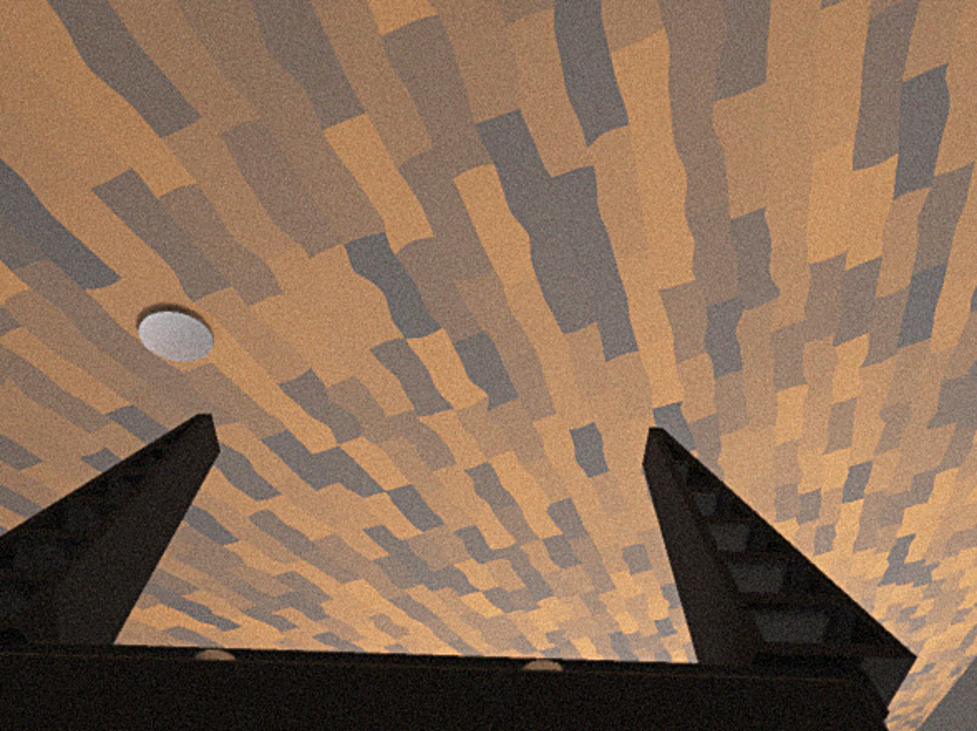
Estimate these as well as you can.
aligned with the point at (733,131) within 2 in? no
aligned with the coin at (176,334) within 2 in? no
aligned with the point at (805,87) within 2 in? no
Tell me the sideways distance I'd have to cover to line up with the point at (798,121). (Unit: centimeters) right: 9.7 cm
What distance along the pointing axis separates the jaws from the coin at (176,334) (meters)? 0.080 m
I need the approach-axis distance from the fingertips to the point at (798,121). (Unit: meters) 0.091 m
